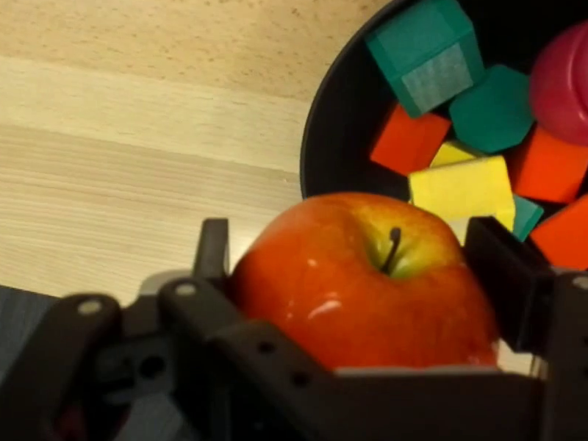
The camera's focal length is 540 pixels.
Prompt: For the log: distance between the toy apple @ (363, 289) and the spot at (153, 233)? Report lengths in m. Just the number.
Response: 0.242

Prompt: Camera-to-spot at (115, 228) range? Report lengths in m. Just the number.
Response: 0.352

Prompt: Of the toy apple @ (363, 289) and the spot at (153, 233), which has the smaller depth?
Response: toy apple @ (363, 289)

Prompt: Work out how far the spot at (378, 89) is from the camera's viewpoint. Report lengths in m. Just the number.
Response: 0.278

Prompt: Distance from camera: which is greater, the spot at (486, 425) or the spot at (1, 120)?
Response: spot at (1, 120)

